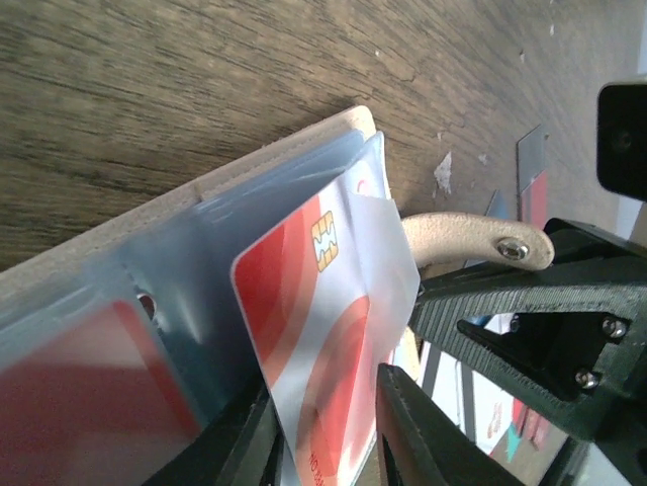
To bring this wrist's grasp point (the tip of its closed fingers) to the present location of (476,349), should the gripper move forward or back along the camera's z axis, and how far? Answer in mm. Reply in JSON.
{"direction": "forward", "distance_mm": 42}

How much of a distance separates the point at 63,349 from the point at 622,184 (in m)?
0.185

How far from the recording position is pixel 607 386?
13.2cm

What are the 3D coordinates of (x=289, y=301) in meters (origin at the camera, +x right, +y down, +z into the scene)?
(-0.007, 0.011, 0.078)

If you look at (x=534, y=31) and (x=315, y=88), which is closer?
(x=315, y=88)

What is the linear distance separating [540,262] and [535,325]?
48 millimetres

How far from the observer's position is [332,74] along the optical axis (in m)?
0.106

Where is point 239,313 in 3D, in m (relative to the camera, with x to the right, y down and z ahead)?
(-0.019, 0.014, 0.085)

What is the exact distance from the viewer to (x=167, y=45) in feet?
0.238

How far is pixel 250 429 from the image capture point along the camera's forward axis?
0.216 feet

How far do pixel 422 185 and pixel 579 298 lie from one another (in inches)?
2.52

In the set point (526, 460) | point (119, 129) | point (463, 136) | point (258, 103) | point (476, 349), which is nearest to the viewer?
point (119, 129)

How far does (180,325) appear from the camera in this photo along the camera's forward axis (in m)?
0.075

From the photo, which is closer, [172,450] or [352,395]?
[172,450]

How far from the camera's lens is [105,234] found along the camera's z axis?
0.219 ft

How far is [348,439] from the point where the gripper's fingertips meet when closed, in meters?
0.019

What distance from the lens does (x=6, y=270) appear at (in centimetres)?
5.7

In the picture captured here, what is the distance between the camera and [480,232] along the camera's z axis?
0.128m

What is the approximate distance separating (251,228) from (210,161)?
16mm

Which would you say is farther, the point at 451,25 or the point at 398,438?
the point at 451,25

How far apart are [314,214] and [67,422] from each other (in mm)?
55

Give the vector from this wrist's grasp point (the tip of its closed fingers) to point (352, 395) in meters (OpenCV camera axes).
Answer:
(0.006, 0.004, 0.008)

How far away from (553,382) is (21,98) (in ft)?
0.560

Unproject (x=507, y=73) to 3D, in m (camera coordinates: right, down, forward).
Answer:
(0.093, -0.089, 0.203)

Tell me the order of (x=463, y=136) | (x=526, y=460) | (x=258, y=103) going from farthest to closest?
1. (x=526, y=460)
2. (x=463, y=136)
3. (x=258, y=103)

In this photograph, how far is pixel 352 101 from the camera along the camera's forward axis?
0.113 m

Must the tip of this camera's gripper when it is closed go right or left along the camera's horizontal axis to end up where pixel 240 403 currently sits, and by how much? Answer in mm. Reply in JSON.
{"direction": "left", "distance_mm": 17}
